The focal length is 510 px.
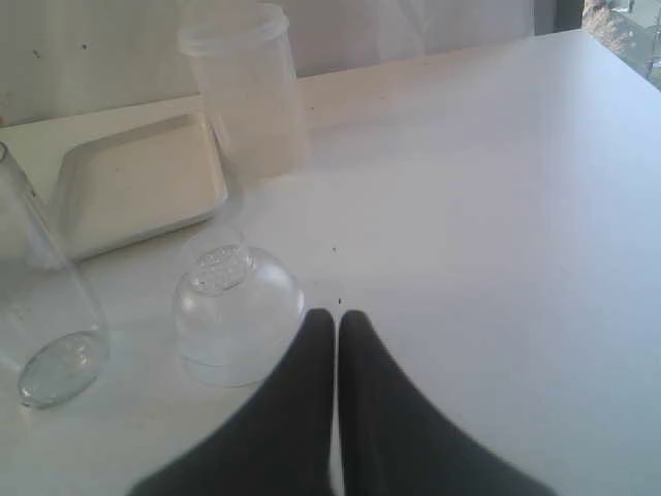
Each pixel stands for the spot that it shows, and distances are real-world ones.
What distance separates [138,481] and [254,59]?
0.326 metres

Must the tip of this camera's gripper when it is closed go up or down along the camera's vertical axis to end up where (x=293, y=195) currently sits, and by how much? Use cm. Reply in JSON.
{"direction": "up", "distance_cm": 6.2}

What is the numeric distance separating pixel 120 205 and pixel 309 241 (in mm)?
220

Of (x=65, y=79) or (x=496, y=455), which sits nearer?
(x=496, y=455)

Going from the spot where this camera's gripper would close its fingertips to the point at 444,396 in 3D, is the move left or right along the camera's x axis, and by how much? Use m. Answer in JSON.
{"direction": "right", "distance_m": 0.063}

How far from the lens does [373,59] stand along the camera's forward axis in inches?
27.97

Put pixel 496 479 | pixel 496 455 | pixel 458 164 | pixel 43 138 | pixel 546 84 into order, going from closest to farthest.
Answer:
pixel 496 479, pixel 496 455, pixel 458 164, pixel 546 84, pixel 43 138

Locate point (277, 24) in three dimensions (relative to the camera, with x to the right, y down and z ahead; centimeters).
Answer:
(-4.6, -17.6, 44.7)

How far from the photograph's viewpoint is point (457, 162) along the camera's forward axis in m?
0.475

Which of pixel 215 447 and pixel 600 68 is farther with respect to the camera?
pixel 600 68

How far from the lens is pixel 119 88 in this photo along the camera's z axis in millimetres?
738

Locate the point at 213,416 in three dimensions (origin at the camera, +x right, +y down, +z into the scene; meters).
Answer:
(-0.069, 0.113, 0.303)

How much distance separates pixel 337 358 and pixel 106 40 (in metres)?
0.727

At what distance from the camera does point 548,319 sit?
317 mm

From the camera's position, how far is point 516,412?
0.273 m

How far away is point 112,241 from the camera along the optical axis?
447 millimetres

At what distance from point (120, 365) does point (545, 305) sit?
28.4 cm

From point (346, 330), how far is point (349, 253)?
0.295 meters

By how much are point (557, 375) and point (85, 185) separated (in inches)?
19.70

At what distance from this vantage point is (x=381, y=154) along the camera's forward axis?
1.674 feet

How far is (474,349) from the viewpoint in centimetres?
30.8

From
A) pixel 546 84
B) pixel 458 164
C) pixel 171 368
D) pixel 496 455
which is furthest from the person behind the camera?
pixel 546 84

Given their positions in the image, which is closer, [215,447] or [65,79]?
[215,447]

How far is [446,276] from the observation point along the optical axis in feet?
1.183

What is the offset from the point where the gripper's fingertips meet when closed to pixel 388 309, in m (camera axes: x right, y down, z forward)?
(0.039, 0.023, 0.225)

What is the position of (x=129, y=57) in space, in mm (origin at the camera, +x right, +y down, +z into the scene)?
(-277, -233, 712)

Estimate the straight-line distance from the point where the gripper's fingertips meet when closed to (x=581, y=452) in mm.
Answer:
195
